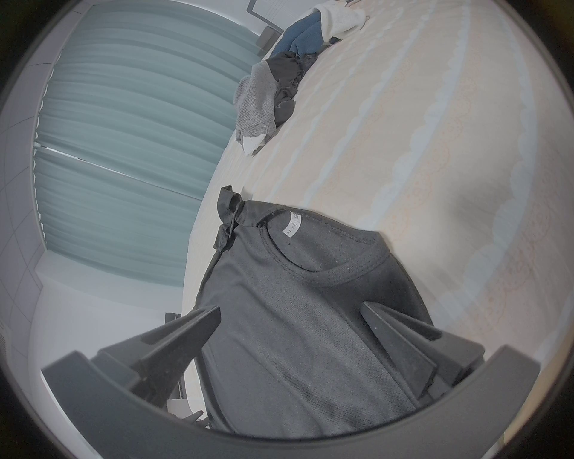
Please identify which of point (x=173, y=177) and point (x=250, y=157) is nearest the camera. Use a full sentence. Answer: In the comparison between point (x=173, y=177) and point (x=250, y=157), the closer to the camera is point (x=250, y=157).
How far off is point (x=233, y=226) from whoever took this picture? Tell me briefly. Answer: Along the camera's viewing axis, point (x=233, y=226) is 29.2 cm out.
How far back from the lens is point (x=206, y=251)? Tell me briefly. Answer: The depth at point (x=206, y=251) is 51.0 cm.
